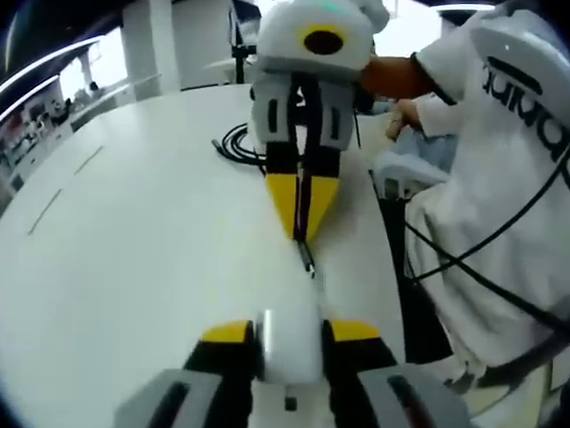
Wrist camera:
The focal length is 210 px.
Q: distance from camera to the spot at pixel (x=157, y=275)?
A: 15.4 centimetres
Q: Depth to the spot at pixel (x=315, y=180), please.
A: 15.2 centimetres
Q: Roughly how much farther back than the spot at pixel (x=241, y=306) is the spot at pixel (x=165, y=82)?
A: 307.7 centimetres
